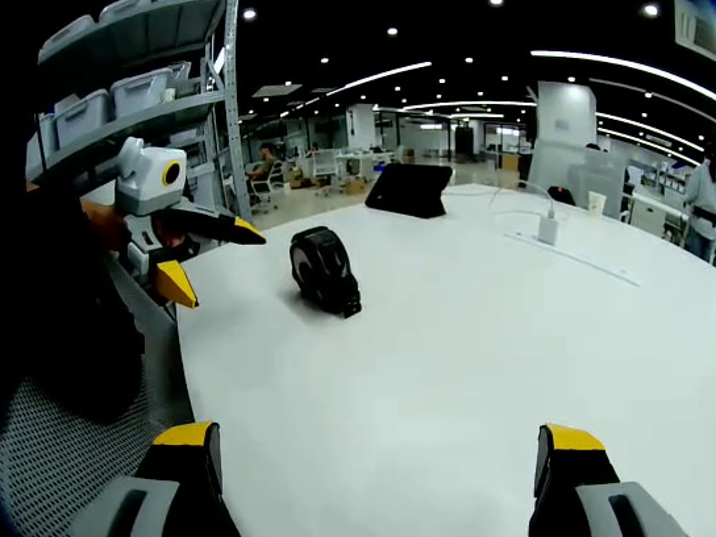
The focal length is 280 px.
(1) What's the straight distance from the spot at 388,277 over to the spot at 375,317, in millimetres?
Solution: Estimated: 94 millimetres.
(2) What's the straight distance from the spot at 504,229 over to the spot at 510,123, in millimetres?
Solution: Estimated: 5508 millimetres.
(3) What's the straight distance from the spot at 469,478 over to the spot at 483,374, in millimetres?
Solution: Estimated: 97 millimetres.
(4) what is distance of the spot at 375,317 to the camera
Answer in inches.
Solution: Depth: 11.7 inches.
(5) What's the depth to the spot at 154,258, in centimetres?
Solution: About 18.6 centimetres.
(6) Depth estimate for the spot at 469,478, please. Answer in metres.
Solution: It's roughly 0.127 metres from the lens.
